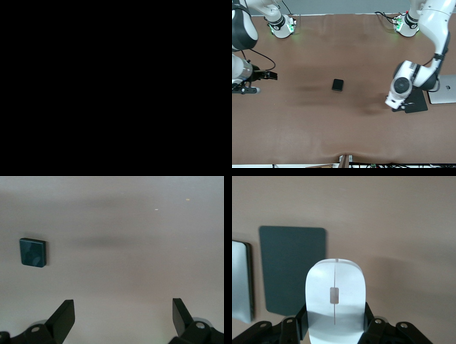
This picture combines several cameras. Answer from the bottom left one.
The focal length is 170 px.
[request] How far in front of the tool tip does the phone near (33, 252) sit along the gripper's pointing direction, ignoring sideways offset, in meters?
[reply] Close to 0.33 m.
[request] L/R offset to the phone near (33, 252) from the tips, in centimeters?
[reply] 29 cm to the left or so.
